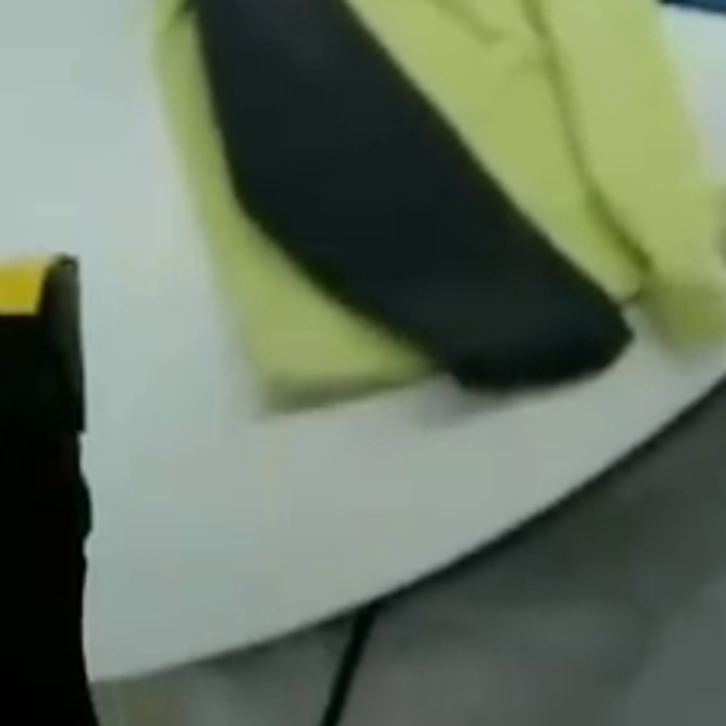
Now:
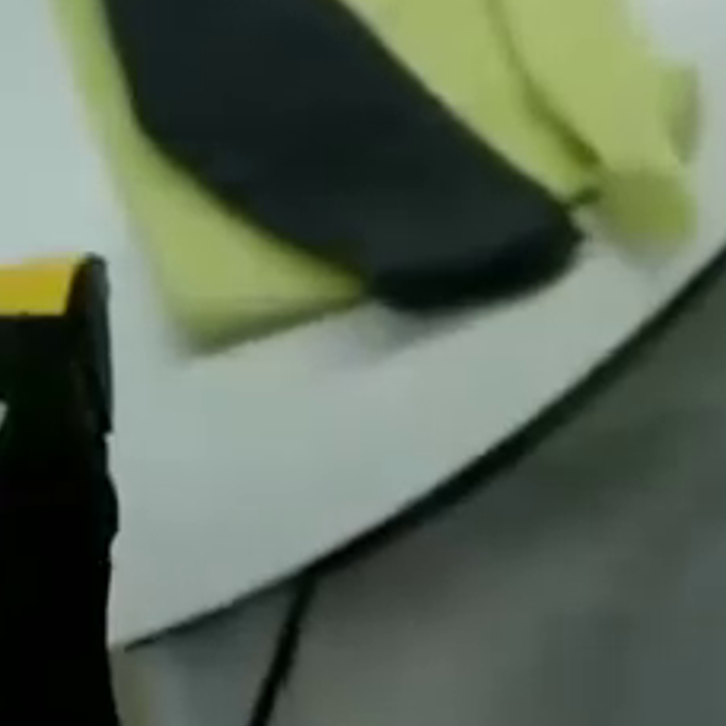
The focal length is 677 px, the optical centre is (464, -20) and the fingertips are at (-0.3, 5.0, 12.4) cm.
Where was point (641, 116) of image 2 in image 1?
[693, 228]
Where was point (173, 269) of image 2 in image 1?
[258, 335]
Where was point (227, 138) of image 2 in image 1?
[317, 221]
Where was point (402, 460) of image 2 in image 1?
[454, 517]
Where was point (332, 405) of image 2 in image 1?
[395, 466]
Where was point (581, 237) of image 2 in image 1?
[630, 333]
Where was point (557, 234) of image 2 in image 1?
[610, 330]
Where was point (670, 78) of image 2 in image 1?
[721, 193]
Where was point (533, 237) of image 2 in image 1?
[588, 331]
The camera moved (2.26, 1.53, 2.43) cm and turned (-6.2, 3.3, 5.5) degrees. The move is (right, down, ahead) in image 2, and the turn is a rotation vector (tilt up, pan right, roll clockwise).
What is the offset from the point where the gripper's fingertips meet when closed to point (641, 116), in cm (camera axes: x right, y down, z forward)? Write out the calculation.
In image 1: (693, 228)
Lens distortion: too large to triangulate
Depth ≈ 27.4 cm
Right of the camera ≈ 7.4 cm
Down from the camera ≈ 5.7 cm
From the fingertips = (right, down, depth) - fingertips = (7.4, 5.7, 27.4) - (-0.3, 5.0, 12.4) = (7.7, 0.7, 15.0) cm
Between the fingers? no
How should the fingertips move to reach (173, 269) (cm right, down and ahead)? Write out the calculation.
In image 1: (258, 335)
Lens distortion: too large to triangulate
Depth ≈ 19.7 cm
Right of the camera ≈ -9.8 cm
Down from the camera ≈ 9.7 cm
From the fingertips = (right, down, depth) - fingertips = (-9.8, 9.7, 19.7) - (-0.3, 5.0, 12.4) = (-9.5, 4.7, 7.3) cm
Between the fingers? no
